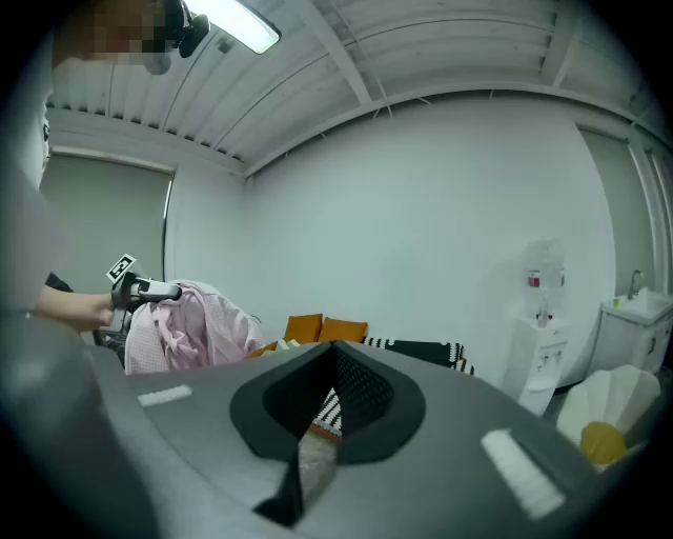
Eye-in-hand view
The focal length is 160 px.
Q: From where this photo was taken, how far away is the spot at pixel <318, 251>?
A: 154.0 cm
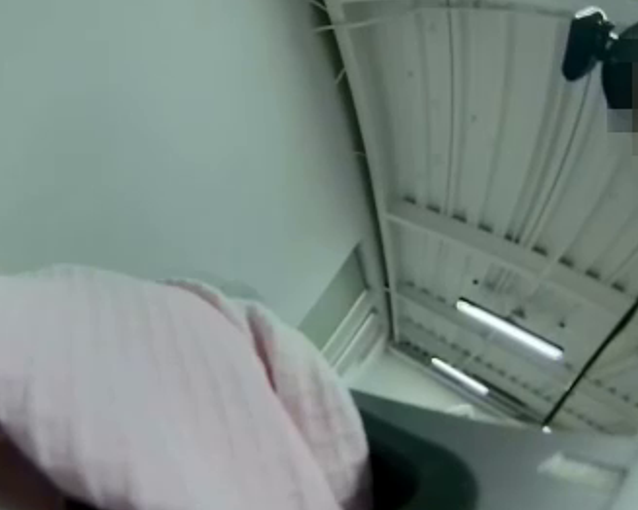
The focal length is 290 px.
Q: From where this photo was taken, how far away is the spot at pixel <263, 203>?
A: 172.4 cm
